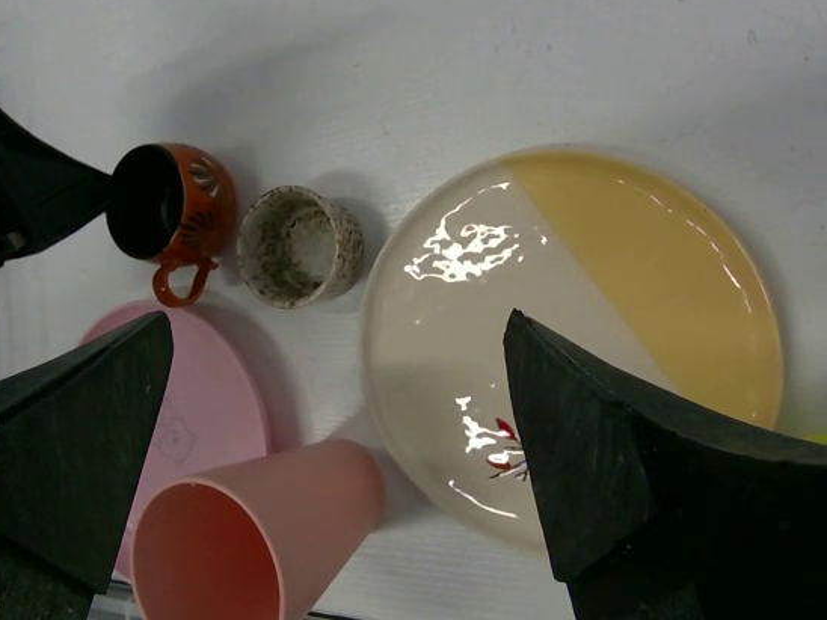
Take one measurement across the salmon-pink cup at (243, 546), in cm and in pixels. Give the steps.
Real span ≈ 13.4 cm
Edge pixels: (133, 575), (380, 512)
Span in the image = √((380 − 133)² + (575 − 512)²) = 255 px
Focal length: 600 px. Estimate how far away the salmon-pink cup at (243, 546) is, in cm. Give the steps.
Distance = focal length × real span ÷ span in the image = 600 × 13.4 ÷ 255 = 31.5 cm
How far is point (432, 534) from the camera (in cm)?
34.0
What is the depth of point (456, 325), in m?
0.332
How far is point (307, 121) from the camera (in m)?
0.390
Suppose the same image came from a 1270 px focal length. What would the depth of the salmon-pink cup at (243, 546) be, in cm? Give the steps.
Distance = focal length × real span ÷ span in the image = 1270 × 13.4 ÷ 255 = 66.7 cm
